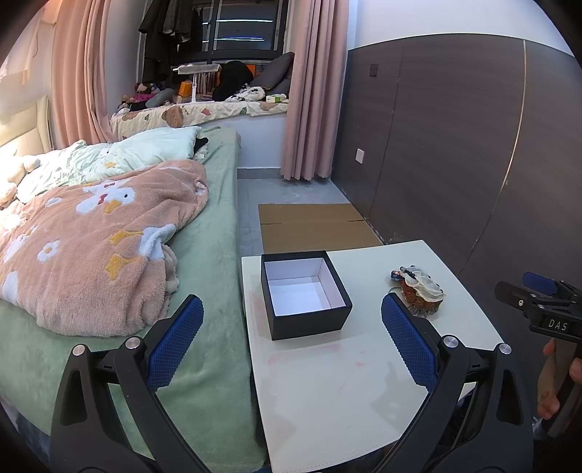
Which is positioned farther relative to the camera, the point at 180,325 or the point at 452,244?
the point at 452,244

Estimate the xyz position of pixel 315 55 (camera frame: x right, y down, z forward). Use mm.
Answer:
(180, -1299, 1247)

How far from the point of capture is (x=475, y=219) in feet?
2.061

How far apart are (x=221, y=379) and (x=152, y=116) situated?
6.202ft

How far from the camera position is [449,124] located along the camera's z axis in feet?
2.253

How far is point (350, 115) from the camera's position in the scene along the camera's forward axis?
1499 millimetres

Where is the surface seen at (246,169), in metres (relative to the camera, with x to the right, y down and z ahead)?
(-0.382, -0.540, 1.818)

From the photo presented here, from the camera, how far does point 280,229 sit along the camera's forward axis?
1302mm

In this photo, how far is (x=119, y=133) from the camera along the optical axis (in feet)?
4.340

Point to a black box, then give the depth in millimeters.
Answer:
(306, 293), 358 millimeters

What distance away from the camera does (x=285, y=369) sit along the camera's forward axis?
0.821ft

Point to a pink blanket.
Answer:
[91,237]

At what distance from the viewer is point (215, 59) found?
6.199 ft

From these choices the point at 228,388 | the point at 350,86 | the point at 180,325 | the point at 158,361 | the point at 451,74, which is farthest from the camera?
the point at 350,86

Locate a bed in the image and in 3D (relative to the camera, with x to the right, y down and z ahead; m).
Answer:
[204, 277], at (-0.154, 0.077, 0.371)

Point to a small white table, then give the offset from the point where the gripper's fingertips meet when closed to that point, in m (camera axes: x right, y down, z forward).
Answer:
(346, 393), offset (0.070, 0.167, 0.094)

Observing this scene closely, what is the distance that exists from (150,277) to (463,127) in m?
1.074

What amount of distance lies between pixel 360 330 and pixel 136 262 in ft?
1.184

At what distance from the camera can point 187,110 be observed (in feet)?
4.647

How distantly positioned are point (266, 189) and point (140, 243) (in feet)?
4.761

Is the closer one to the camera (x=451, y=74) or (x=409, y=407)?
(x=409, y=407)
